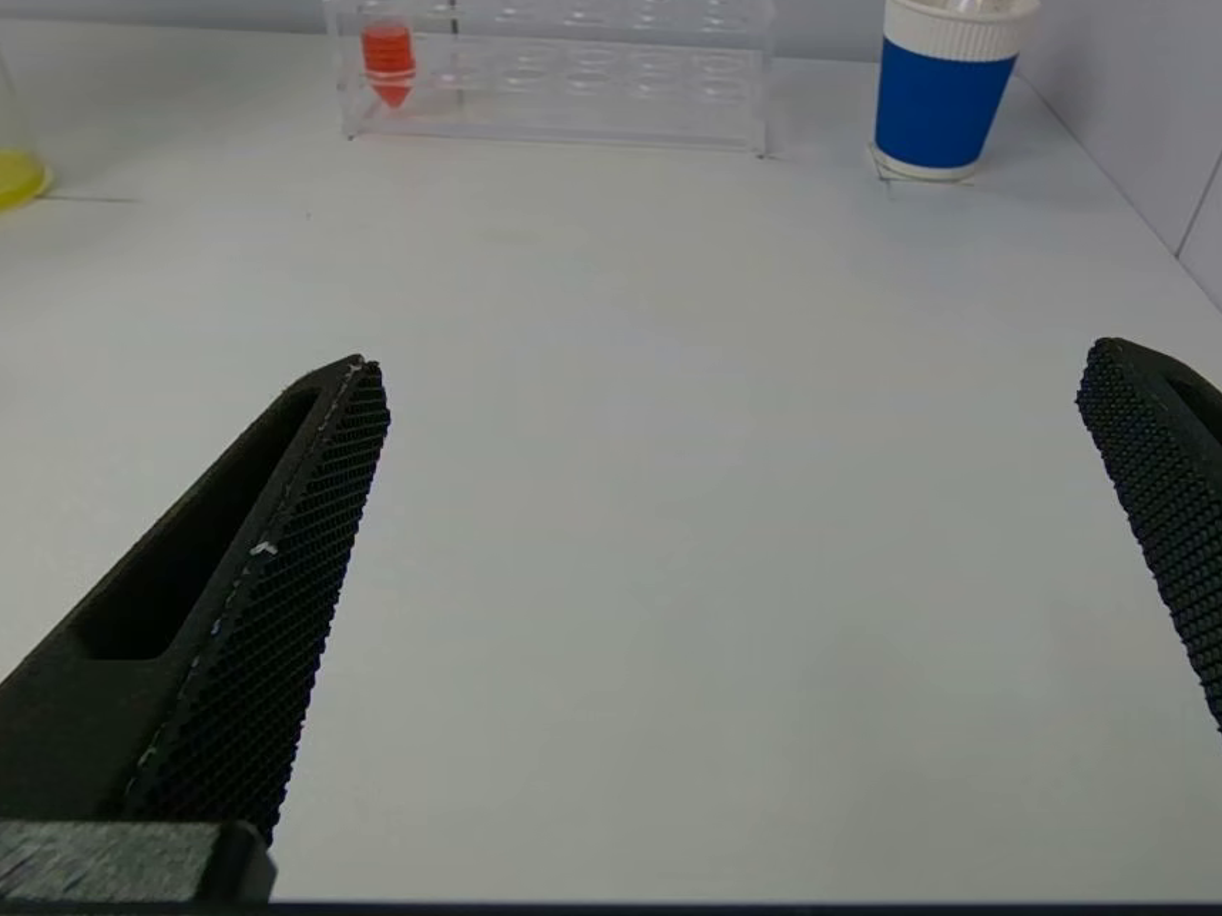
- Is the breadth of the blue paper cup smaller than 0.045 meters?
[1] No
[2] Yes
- 1
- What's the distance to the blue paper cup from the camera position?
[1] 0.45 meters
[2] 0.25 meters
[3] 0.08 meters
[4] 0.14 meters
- 1
